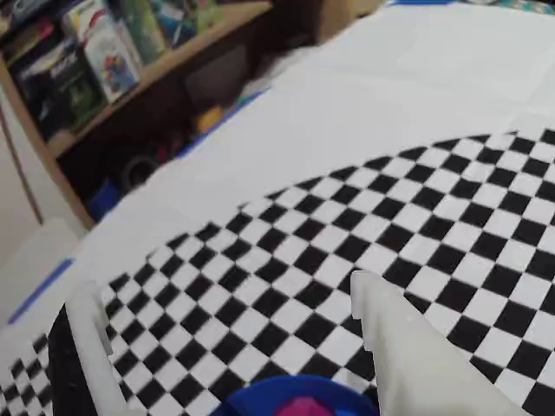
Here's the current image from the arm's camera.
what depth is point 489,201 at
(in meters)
0.308
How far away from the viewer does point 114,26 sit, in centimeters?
78.2
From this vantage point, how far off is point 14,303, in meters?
0.833
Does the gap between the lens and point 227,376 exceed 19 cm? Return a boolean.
true
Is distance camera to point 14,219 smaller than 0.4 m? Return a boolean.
false
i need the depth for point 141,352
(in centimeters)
31.1
